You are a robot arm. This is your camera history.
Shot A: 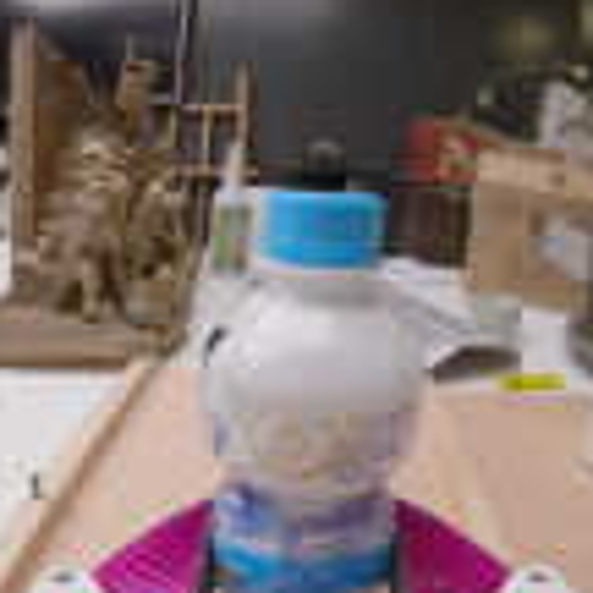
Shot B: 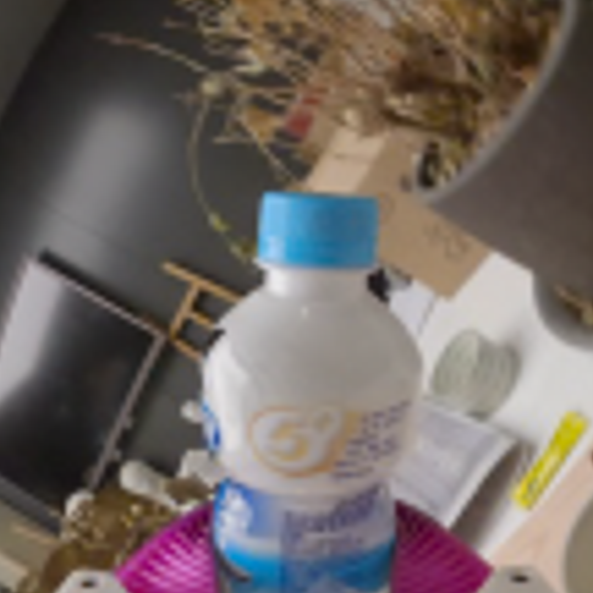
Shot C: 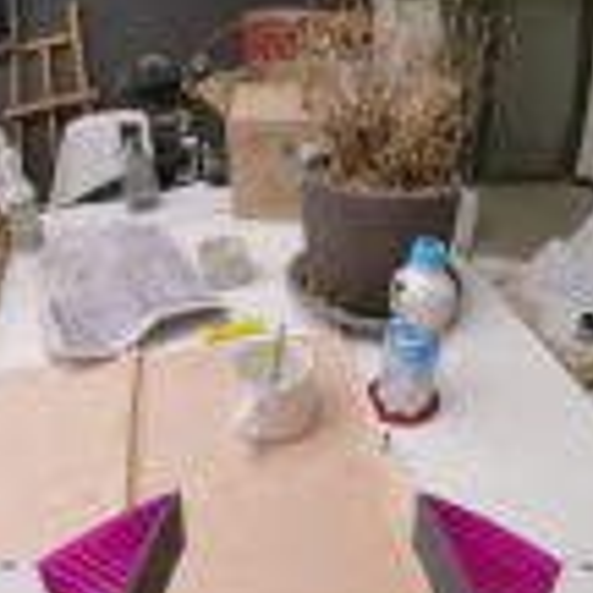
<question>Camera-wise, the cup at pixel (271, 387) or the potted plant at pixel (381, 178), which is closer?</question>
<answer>the cup</answer>
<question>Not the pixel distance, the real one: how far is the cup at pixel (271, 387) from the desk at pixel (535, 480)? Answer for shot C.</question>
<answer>about 0.308 m</answer>
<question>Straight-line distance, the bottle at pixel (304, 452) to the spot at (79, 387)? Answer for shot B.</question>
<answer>about 2.681 m</answer>
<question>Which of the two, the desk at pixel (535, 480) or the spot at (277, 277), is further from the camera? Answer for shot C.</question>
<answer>the spot at (277, 277)</answer>
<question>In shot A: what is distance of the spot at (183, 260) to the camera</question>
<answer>about 0.750 m</answer>
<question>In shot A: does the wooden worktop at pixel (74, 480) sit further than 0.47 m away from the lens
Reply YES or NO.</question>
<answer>NO</answer>
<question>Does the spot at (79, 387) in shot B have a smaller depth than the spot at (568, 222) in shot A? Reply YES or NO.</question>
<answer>NO</answer>
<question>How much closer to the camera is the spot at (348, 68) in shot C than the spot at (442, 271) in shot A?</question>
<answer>0.394 m</answer>
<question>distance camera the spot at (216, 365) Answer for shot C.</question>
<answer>about 0.608 m</answer>
